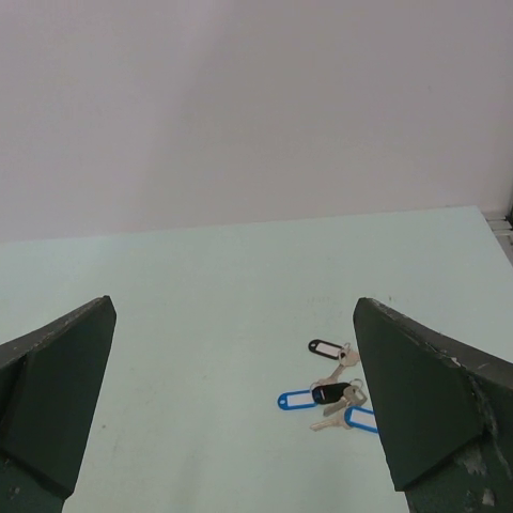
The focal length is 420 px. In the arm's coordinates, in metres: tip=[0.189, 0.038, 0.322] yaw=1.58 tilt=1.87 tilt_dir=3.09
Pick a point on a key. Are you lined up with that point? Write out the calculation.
Key: pixel (337, 421)
Spot straight below the gripper: below the image
Offset right in the image ≈ 0.044 m
Offset up in the image ≈ 0.164 m
Image right, in the arm's axes = (cos(yaw), sin(yaw)) = (cos(1.58), sin(1.58)) = (-0.009, 1.000)
Image up, in the arm's axes = (-sin(yaw), cos(yaw)) = (-1.000, -0.009)
Move = offset right · image right + offset up · image up = 0.044 · (-0.009, 1.000) + 0.164 · (-1.000, -0.009) = (-0.164, 0.043) m
Goal = tip + move = (0.189, 0.038) + (-0.164, 0.043) = (0.025, 0.081) m
Distance to move = √((-0.164)² + 0.043²) = 0.170 m
Lined up (within 0.02 m)? 0.170 ≥ 0.02, so no
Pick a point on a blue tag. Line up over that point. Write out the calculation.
Blue tag: pixel (299, 400)
Spot straight below the gripper: below the image
Offset right in the image ≈ 0.007 m
Offset up in the image ≈ 0.196 m
Image right, in the arm's axes = (cos(yaw), sin(yaw)) = (cos(1.58), sin(1.58)) = (-0.009, 1.000)
Image up, in the arm's axes = (-sin(yaw), cos(yaw)) = (-1.000, -0.009)
Move = offset right · image right + offset up · image up = 0.007 · (-0.009, 1.000) + 0.196 · (-1.000, -0.009) = (-0.196, 0.005) m
Goal = tip + move = (0.189, 0.038) + (-0.196, 0.005) = (-0.007, 0.043) m
Distance to move = √((-0.196)² + 0.005²) = 0.196 m
Lined up before the move (within 0.02 m)? 0.196 ≥ 0.02, so no
